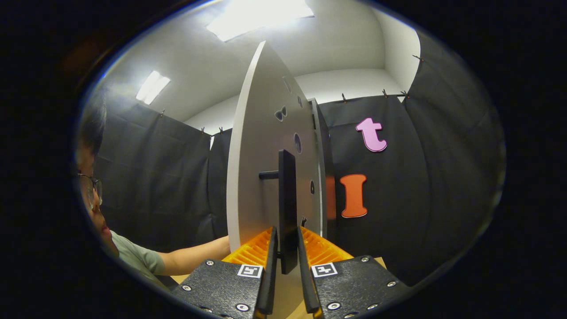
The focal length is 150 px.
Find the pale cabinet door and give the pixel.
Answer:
(257, 155)

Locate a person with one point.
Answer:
[128,259]

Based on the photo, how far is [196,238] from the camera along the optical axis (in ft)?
1.215
